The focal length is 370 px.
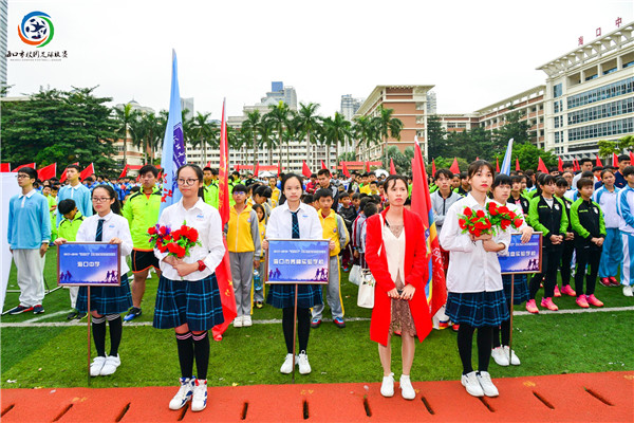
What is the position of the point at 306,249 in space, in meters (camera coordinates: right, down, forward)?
(-0.10, 0.38, 3.76)

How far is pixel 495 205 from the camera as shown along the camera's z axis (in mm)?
3297

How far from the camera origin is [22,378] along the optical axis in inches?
151

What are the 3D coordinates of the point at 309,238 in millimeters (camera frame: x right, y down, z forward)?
(-85, 288, 3994)

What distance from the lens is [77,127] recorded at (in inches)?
1352

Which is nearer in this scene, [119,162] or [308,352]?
[308,352]

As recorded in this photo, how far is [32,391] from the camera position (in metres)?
3.55

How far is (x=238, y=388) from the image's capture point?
359 centimetres

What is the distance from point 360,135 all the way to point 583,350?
53.6m

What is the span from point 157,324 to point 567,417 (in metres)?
3.53

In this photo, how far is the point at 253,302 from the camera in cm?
638

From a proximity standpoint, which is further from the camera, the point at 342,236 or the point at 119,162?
the point at 119,162

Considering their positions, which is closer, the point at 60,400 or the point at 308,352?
the point at 60,400

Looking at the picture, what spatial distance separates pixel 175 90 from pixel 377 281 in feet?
9.46

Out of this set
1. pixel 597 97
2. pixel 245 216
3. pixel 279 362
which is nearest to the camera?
pixel 279 362

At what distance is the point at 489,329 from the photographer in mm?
3482

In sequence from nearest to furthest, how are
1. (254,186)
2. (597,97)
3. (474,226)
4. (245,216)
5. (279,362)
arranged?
(474,226) → (279,362) → (245,216) → (254,186) → (597,97)

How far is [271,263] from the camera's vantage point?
3734 mm

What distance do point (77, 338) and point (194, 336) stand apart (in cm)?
256

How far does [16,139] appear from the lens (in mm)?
32406

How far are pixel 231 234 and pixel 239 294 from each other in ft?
2.90

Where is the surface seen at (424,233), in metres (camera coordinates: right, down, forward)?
(0.98, 0.20, 3.40)

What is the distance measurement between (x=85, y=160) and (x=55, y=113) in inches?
200
